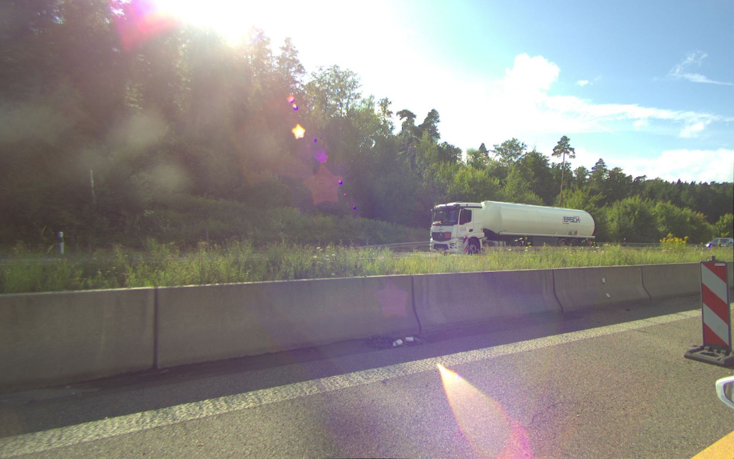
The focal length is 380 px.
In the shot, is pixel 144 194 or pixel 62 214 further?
pixel 144 194

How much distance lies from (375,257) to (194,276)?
2.74 m

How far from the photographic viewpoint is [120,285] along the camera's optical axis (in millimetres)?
4360

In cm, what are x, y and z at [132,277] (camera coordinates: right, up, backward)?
(-289, -53, -457)

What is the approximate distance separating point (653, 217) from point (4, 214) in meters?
67.5

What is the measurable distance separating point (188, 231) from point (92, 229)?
497 cm

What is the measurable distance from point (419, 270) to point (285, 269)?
2.21 m

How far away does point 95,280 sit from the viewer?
4.28 meters

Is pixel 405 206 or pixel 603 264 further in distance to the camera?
pixel 405 206

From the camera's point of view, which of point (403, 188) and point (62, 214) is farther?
point (403, 188)

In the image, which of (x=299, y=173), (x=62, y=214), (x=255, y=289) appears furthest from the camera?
(x=299, y=173)

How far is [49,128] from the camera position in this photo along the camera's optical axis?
2228 cm

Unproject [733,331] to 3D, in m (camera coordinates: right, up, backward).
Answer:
(4.51, -1.18, -4.67)

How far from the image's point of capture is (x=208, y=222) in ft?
83.9

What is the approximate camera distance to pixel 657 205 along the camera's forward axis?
197 ft

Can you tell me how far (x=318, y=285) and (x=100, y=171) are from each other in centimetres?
2422

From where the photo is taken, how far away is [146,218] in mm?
23333

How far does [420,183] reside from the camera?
57649mm

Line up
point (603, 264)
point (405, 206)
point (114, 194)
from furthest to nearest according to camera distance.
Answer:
point (405, 206)
point (114, 194)
point (603, 264)

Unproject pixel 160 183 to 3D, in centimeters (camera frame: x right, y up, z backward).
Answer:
(-1763, 392, -3172)

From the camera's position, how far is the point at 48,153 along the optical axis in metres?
21.4

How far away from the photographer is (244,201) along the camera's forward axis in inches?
1225

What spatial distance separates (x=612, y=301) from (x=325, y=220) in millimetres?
23998
